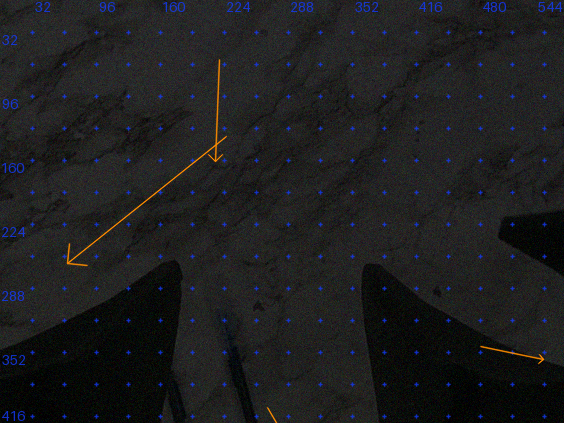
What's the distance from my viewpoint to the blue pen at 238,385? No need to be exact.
14 in.
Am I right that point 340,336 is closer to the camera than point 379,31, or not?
Yes.
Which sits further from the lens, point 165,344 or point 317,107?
Point 317,107.
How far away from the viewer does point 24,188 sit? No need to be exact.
14 in.
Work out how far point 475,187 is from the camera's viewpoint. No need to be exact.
17 in.
